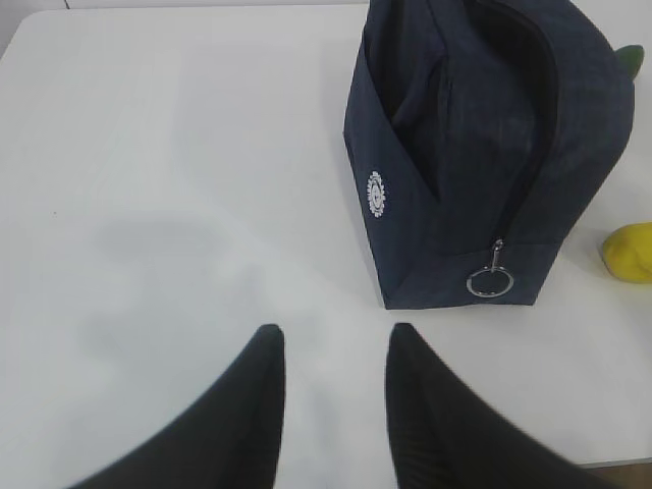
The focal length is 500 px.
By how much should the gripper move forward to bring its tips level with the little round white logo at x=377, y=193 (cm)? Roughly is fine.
approx. 24 cm

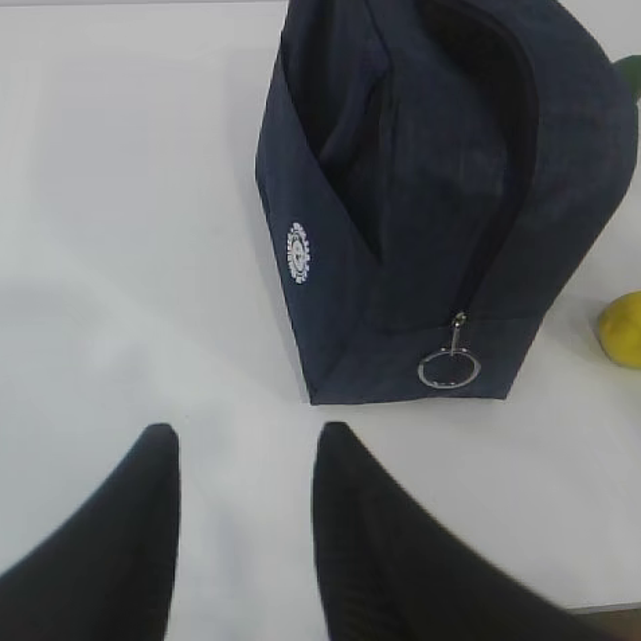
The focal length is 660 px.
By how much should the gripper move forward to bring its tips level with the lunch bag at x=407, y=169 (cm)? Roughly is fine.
approx. 16 cm

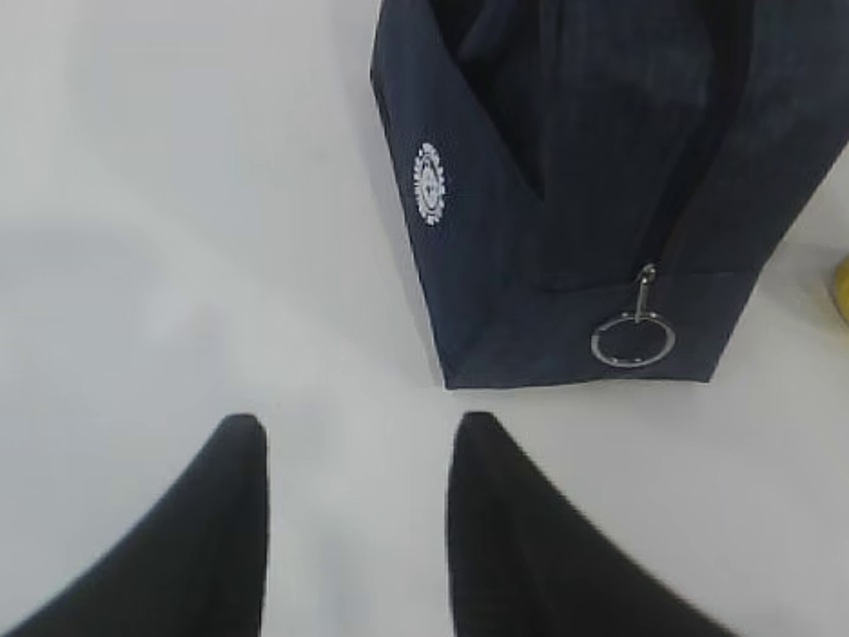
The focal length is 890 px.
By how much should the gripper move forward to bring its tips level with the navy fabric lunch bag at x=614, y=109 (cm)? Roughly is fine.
approx. 16 cm

